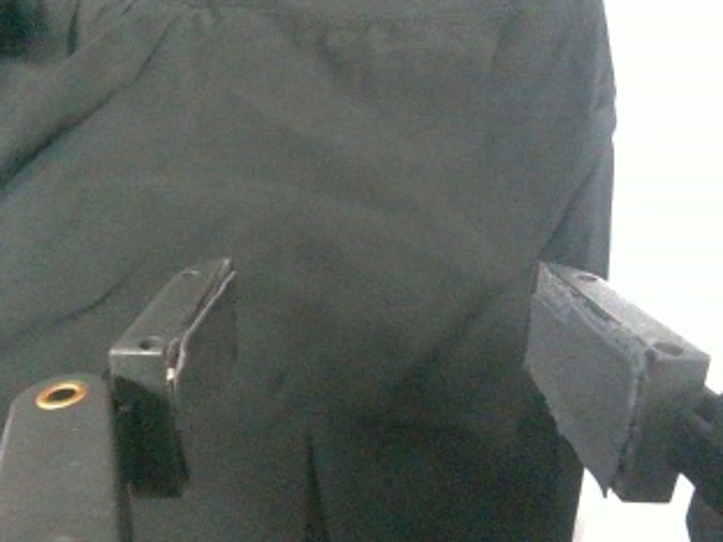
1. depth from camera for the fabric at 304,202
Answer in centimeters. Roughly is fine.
approx. 18 cm
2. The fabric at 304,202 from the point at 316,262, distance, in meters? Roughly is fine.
approx. 0.02 m
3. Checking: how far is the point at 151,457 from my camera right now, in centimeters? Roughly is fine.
approx. 7 cm
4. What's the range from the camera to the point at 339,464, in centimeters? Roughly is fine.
approx. 15 cm
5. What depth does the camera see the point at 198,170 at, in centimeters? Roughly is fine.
approx. 19 cm
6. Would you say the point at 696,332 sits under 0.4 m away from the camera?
yes
